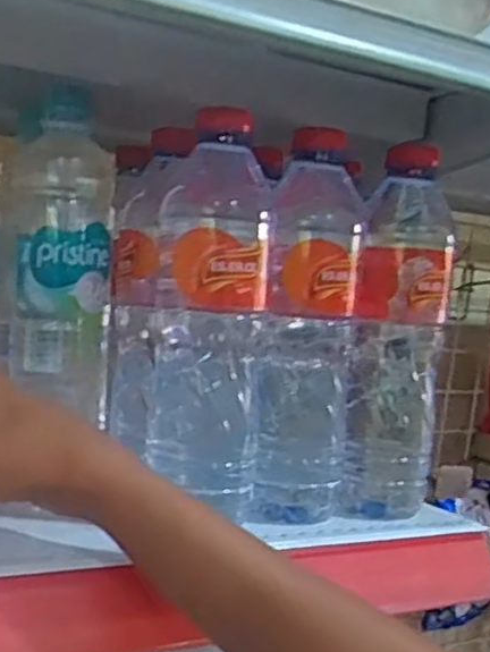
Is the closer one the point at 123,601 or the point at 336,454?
the point at 123,601

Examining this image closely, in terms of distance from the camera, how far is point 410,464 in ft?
1.64

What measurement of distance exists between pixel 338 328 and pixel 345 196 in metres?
0.07

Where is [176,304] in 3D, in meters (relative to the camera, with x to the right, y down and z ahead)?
(-0.038, -0.011, 0.435)

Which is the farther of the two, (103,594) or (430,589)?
(430,589)

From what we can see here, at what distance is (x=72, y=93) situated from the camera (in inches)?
18.90

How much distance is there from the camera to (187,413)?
1.432ft

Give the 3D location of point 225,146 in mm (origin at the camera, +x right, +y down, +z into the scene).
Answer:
(-12, -96, 444)

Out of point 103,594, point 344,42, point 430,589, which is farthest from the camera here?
point 430,589

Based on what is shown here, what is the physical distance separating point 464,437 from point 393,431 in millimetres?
552

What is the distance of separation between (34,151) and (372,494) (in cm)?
29.5

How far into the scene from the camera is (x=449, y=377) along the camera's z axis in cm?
100.4

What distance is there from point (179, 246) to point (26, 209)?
11.7 cm

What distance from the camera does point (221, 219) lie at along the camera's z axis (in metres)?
0.44

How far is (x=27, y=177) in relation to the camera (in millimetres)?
480

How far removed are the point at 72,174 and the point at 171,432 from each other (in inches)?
6.51

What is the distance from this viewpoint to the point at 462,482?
841mm

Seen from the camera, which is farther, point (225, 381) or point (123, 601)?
point (225, 381)

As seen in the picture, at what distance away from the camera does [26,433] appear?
336 millimetres

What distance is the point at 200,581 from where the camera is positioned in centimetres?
33.0

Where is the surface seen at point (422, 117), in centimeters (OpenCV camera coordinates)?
(11.7, -13.7, 56.2)

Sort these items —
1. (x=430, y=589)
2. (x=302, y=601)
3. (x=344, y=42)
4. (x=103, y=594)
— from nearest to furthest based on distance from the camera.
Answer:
(x=302, y=601), (x=103, y=594), (x=344, y=42), (x=430, y=589)

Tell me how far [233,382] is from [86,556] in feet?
0.40
